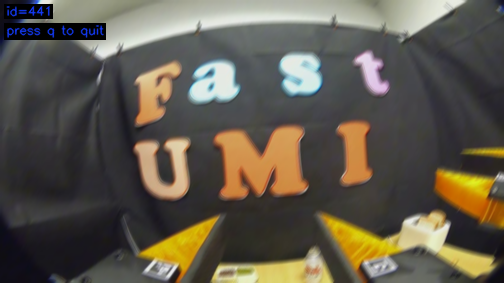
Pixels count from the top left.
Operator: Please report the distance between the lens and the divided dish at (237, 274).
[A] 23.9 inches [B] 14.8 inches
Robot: [A] 23.9 inches
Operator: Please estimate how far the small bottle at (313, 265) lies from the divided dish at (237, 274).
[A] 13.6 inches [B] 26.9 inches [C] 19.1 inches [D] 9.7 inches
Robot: [A] 13.6 inches
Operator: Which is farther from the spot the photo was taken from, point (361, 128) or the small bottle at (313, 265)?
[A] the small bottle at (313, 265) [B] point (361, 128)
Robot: [B] point (361, 128)
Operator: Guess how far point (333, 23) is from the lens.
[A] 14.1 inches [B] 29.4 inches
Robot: [B] 29.4 inches
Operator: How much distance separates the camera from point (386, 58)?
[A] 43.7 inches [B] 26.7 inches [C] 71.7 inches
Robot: [B] 26.7 inches
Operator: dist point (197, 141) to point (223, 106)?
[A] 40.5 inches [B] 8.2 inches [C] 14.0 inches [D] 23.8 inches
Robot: [B] 8.2 inches
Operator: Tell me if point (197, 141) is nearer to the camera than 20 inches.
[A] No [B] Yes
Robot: [A] No
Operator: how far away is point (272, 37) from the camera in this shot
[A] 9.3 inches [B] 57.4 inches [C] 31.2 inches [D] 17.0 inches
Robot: [C] 31.2 inches
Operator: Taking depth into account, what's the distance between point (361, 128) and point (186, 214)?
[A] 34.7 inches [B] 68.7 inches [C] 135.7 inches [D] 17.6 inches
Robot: [A] 34.7 inches
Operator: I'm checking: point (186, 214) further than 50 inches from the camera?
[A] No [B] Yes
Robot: [A] No
